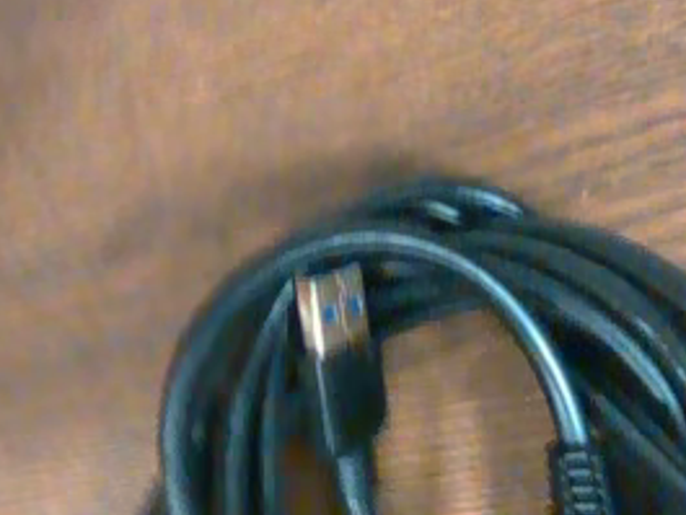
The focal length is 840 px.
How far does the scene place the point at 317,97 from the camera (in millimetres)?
183

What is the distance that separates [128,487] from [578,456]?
0.328 feet

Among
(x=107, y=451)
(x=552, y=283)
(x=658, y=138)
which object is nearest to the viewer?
(x=552, y=283)

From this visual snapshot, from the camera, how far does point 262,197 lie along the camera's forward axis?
0.600ft

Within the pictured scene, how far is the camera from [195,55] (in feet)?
0.632

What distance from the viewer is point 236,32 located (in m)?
0.191

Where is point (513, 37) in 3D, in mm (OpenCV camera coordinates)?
(35, -45, 173)

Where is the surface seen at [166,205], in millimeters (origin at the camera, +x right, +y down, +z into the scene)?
(-40, -12, 189)

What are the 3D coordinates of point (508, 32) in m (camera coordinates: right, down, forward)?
(0.034, -0.047, 0.174)

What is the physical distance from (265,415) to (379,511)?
3.1 centimetres

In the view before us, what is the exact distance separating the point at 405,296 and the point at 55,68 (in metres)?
0.108

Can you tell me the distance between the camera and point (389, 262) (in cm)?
15.3

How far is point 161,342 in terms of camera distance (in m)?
0.184

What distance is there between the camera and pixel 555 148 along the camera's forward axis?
168mm

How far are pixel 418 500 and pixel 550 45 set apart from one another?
95mm

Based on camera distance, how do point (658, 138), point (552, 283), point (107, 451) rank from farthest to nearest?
1. point (107, 451)
2. point (658, 138)
3. point (552, 283)

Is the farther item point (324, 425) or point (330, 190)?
point (330, 190)

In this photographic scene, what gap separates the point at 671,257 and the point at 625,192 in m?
0.015

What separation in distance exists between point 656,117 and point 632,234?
2.3cm

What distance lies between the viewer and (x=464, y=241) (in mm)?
146

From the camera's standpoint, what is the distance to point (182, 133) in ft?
0.625

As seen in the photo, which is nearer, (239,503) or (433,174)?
(239,503)

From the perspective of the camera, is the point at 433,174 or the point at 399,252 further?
the point at 433,174
